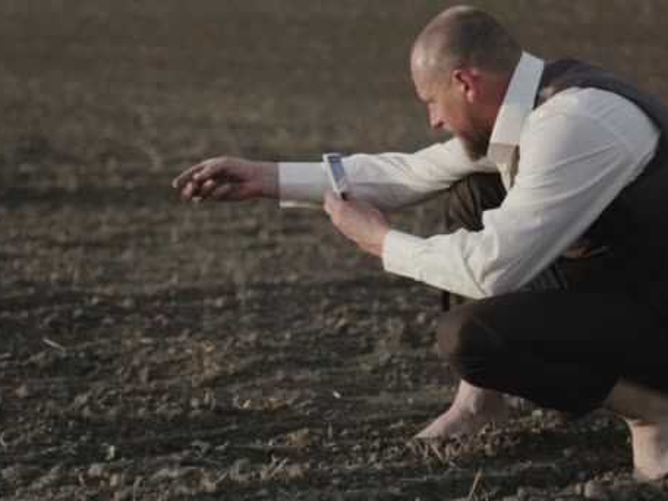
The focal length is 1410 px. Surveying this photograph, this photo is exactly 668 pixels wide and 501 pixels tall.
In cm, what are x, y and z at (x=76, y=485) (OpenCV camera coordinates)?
(-75, 69, 411)

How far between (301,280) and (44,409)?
2.19 meters

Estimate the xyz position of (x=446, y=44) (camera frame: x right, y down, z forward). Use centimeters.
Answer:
(31, -57, 388)

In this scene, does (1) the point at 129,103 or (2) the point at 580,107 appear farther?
(1) the point at 129,103

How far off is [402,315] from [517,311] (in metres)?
2.35

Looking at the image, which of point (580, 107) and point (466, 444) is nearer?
point (580, 107)

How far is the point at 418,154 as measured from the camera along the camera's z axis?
15.3 ft

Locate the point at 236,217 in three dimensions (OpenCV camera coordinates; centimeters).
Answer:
(-59, -20, 847)

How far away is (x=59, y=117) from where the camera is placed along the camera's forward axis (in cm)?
1159

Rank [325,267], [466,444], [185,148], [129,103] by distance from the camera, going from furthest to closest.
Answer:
[129,103], [185,148], [325,267], [466,444]

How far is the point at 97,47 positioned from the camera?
15.7 metres

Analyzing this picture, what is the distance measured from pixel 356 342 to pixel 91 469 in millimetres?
1934

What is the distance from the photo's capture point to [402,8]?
58.9 feet

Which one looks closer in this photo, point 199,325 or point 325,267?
point 199,325

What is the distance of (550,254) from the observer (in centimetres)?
386

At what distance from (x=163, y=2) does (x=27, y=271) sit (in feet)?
39.4

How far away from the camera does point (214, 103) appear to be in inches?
499

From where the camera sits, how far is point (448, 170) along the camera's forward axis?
457 cm

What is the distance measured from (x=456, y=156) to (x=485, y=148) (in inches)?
14.7

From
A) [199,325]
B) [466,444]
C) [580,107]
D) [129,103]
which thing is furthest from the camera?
[129,103]

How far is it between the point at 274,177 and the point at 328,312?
1816mm

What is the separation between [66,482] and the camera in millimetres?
4158

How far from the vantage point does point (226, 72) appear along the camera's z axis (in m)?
14.5
